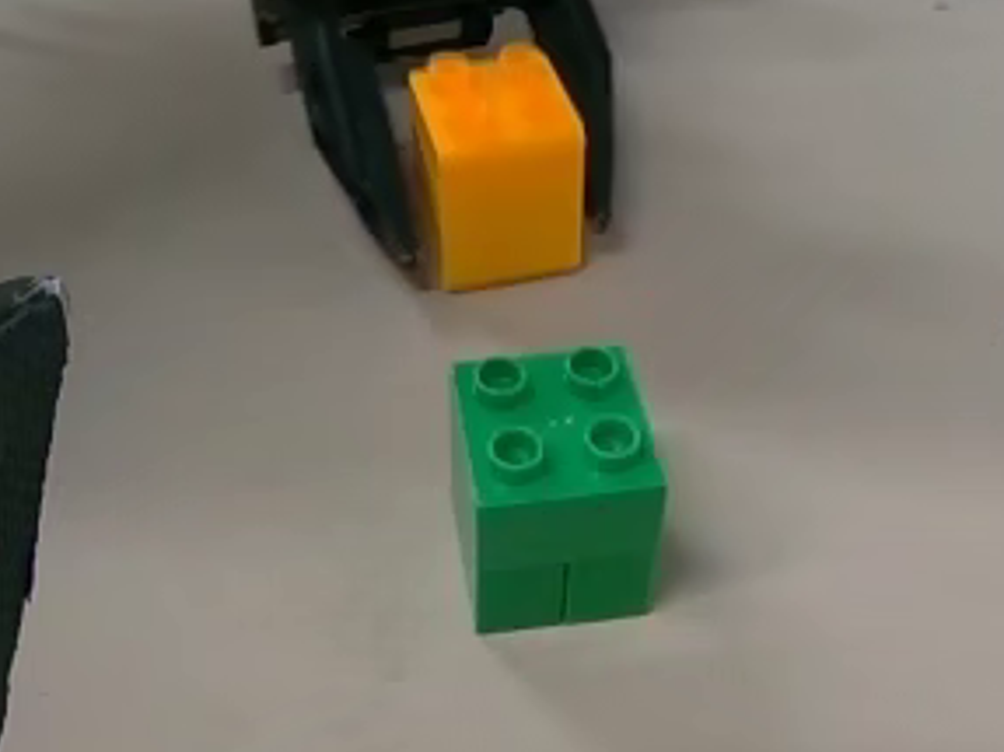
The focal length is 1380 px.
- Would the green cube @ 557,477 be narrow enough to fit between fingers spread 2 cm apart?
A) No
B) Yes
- A
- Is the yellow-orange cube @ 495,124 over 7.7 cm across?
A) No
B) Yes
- A
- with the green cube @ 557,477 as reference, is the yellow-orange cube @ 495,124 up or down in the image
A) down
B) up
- B
